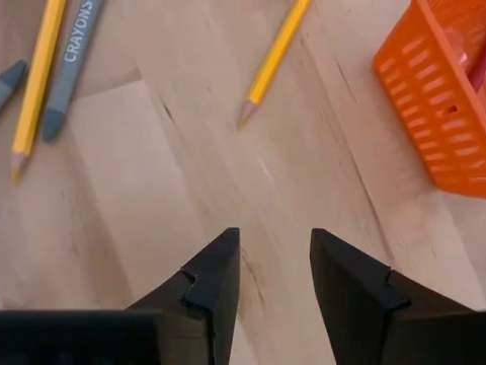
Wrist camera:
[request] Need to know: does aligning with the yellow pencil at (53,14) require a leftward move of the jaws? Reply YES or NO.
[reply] YES
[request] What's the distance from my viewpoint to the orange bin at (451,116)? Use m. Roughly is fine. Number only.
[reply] 0.15
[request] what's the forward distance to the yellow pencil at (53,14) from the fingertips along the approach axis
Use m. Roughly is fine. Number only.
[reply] 0.08
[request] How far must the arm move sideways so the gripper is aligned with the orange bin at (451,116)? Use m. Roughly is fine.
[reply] 0.08 to the right
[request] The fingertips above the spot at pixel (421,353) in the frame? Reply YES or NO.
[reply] YES
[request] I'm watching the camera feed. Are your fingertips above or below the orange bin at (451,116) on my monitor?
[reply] below
